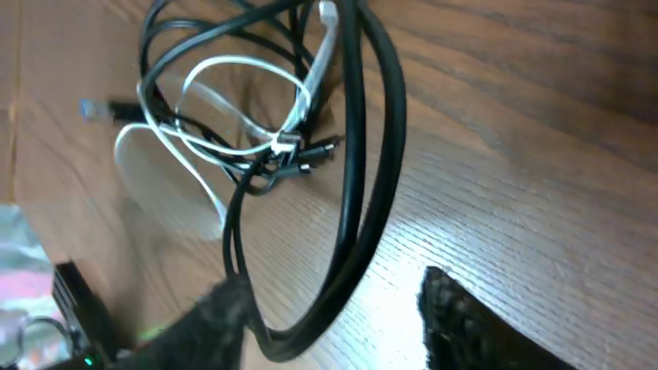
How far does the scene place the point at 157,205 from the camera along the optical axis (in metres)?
0.353

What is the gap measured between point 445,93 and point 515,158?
0.047 meters

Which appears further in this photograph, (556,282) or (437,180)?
(437,180)

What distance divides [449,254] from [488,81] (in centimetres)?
8.8

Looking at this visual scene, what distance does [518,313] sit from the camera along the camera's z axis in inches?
6.15

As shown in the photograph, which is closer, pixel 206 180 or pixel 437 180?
pixel 437 180

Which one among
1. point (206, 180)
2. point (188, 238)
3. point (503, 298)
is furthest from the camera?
point (188, 238)

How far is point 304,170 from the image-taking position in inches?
8.64

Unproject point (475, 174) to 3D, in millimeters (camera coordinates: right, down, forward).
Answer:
(74, -5, 164)

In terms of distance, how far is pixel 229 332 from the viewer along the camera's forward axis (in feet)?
0.267

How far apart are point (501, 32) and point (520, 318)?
13.4cm

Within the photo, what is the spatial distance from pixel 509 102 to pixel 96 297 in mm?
562

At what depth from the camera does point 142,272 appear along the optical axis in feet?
1.256

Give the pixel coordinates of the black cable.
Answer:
(382, 175)

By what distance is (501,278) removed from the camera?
6.28 inches

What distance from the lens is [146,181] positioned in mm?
366

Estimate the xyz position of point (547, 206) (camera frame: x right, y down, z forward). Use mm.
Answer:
(98, 10, 147)

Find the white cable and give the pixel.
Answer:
(247, 63)

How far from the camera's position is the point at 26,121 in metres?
0.642
